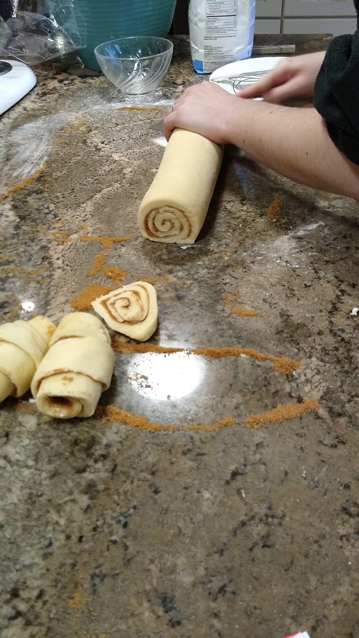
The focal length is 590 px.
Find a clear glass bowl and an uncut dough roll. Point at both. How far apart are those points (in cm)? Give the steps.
Clear glass bowl: pixel (135, 62), depth ≈ 105.5 cm
Uncut dough roll: pixel (181, 189), depth ≈ 73.3 cm
Offset across the image ≈ 30.8 cm
Depth offset = 105.5 - 73.3 = 32.2 cm
Total distance = √(offset across the image² + depth offset²) = √(30.8² + 32.2²) = 44.6 cm
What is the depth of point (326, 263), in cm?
72.0
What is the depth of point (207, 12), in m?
1.022
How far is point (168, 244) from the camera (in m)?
0.762
